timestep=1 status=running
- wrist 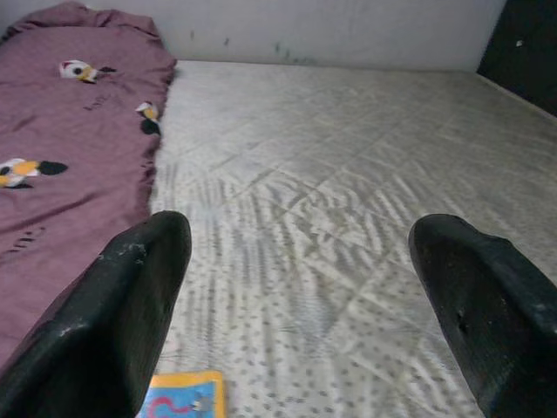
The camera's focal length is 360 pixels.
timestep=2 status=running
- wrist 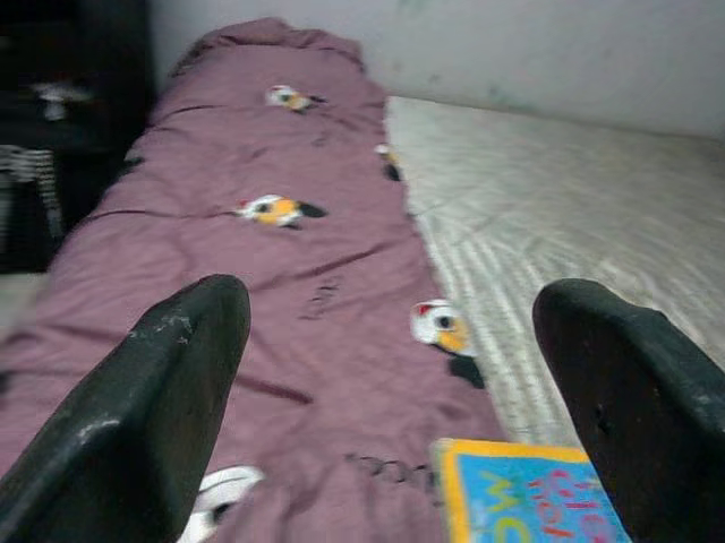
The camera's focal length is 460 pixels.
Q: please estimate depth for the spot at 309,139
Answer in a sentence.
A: In camera coordinates, the spot at 309,139 has a depth of 93.4 centimeters.
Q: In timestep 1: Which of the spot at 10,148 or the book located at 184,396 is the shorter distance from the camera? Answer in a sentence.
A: Of the spot at 10,148 and the book located at 184,396, the lower depth value goes to the book located at 184,396.
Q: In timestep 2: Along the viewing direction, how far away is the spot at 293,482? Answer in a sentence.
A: The spot at 293,482 sits 32.0 centimeters from the camera.
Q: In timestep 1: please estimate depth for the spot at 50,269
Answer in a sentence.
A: The camera's distance to the spot at 50,269 comes out to 47.0 centimeters.
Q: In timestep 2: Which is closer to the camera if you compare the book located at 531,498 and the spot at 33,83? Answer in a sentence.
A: Checking the book located at 531,498 against the spot at 33,83, the one with less depth is the book located at 531,498.
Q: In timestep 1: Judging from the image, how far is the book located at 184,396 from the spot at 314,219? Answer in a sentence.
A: The real-world distance between the book located at 184,396 and the spot at 314,219 is approximately 36.0 centimeters.
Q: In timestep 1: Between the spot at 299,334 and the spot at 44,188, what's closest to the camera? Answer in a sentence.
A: Between the spot at 299,334 and the spot at 44,188, the lens is nearest to the spot at 299,334.
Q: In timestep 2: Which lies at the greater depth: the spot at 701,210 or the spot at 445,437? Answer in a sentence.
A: Between the spot at 701,210 and the spot at 445,437, the more distant from the lens is the spot at 701,210.
